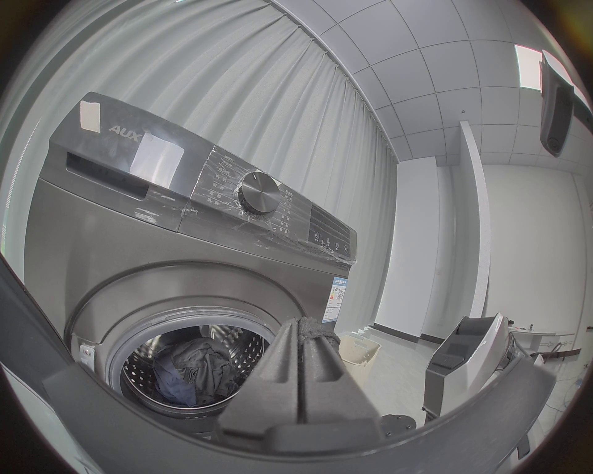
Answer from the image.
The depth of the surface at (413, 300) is 6 ft.
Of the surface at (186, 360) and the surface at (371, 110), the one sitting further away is the surface at (371, 110).
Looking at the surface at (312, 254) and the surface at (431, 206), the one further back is the surface at (431, 206).
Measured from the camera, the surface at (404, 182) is 8 ft away.
